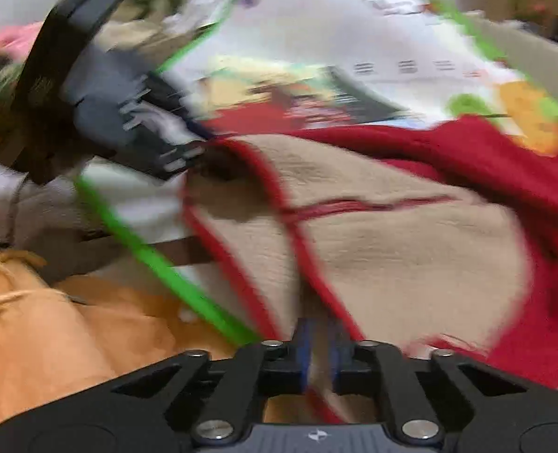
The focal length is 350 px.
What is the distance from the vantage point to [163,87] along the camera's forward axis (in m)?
0.270

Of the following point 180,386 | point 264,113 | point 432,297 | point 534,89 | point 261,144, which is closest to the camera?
point 180,386

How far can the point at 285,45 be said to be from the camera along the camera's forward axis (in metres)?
0.645

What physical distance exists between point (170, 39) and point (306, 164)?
0.535 metres

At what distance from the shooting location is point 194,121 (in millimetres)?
284

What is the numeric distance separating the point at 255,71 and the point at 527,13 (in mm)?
1725

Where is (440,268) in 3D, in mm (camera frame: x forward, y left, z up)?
(215, -108, -28)

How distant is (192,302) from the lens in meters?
0.226

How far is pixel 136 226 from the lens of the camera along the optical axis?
270 mm

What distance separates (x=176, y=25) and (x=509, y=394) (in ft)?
3.040

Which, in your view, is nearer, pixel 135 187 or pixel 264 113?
pixel 135 187

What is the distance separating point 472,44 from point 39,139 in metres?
0.966

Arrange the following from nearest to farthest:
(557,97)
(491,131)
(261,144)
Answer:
(261,144)
(491,131)
(557,97)

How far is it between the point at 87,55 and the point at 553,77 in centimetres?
168.1

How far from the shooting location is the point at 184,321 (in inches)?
10.34

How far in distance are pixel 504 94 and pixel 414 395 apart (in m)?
0.911

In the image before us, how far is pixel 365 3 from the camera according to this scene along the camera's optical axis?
651 mm

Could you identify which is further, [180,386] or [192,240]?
[192,240]

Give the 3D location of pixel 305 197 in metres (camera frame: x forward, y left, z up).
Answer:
(0.222, -0.017, 0.019)

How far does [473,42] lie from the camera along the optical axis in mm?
741

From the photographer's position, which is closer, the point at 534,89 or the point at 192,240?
the point at 192,240

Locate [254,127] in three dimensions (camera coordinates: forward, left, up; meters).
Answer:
(0.423, 0.032, 0.123)

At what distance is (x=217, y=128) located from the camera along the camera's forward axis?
1.344 feet
